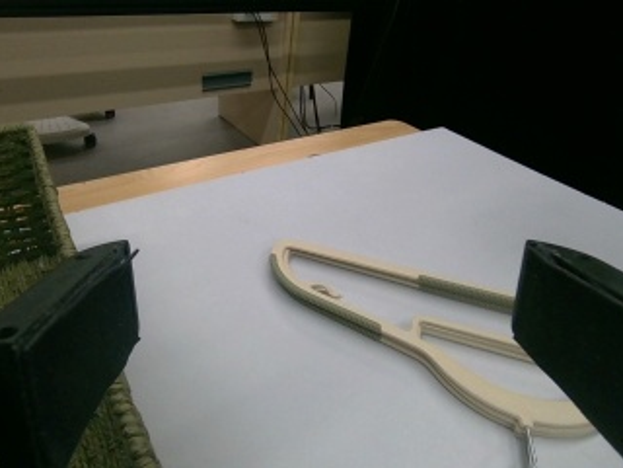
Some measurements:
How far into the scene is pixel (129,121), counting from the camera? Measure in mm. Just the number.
2023
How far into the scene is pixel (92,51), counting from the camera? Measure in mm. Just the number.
1251
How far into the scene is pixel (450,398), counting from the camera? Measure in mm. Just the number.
304
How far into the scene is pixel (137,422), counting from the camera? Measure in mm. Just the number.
142
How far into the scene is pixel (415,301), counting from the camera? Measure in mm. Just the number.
382
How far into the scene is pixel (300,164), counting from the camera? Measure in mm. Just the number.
568
